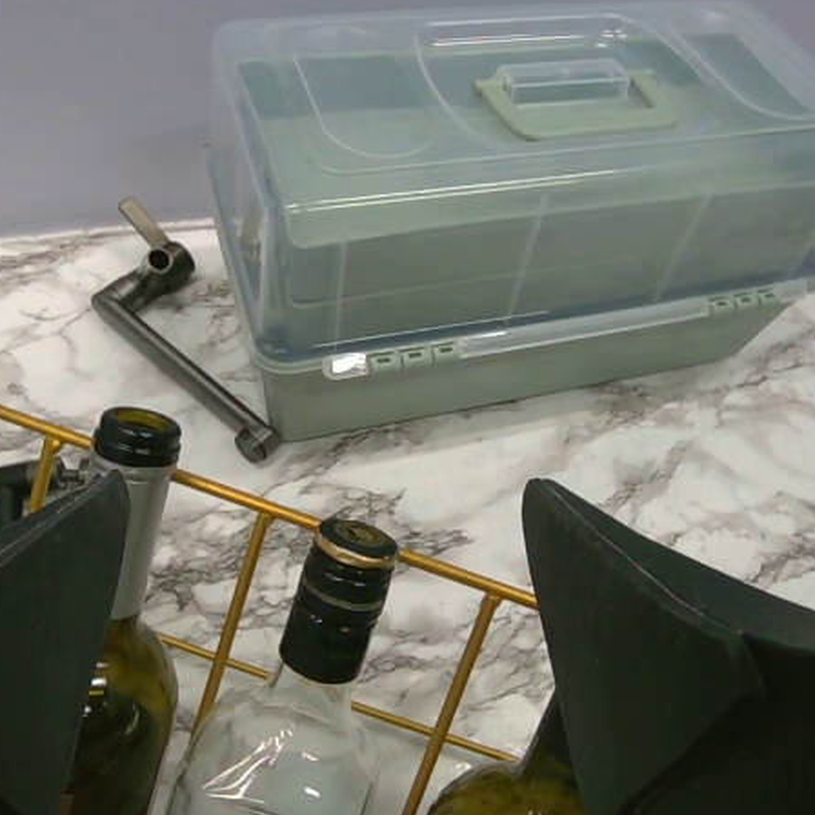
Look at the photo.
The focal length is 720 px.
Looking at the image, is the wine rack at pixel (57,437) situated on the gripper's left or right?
left

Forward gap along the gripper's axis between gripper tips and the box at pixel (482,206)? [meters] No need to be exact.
0.24 meters

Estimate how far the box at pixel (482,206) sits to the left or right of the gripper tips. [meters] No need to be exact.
right 0.07 meters

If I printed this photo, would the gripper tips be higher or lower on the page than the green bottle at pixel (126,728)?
higher

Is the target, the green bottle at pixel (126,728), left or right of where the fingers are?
left

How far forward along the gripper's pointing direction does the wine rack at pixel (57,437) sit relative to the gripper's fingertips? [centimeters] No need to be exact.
8 centimeters

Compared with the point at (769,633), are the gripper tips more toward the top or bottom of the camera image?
top

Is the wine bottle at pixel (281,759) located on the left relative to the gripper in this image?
yes

